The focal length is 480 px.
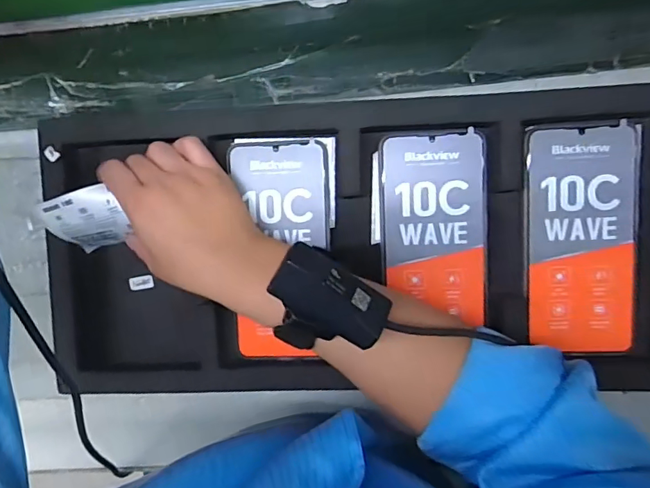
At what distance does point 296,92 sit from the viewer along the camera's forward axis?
396 mm

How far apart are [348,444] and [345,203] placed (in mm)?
185

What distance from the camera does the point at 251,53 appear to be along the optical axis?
396 mm

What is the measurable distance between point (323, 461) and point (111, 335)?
0.216m

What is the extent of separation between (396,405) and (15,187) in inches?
14.08

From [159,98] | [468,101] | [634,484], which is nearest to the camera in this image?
[634,484]

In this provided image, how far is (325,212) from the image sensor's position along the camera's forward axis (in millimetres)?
376

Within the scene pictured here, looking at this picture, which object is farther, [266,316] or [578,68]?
[578,68]

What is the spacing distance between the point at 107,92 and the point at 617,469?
1.458 ft

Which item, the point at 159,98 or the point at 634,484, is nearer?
the point at 634,484

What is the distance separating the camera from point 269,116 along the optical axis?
0.367m

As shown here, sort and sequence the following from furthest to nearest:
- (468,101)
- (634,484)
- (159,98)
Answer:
(159,98), (468,101), (634,484)

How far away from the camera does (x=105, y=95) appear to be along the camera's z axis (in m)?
0.403

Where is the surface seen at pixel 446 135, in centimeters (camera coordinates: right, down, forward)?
(9.1, -8.1, 36.6)

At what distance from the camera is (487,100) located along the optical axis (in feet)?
1.175

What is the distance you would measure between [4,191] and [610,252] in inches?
19.07

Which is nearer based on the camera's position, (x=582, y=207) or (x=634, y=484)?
(x=634, y=484)

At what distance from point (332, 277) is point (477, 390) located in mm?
118

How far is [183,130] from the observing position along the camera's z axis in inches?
14.19

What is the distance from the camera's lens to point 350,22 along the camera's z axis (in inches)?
15.54

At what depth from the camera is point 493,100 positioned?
35.8 cm

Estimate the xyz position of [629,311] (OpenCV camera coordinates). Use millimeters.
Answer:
(227, 51, 370)

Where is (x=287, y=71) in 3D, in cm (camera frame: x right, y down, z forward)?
(-3.1, -14.3, 39.7)
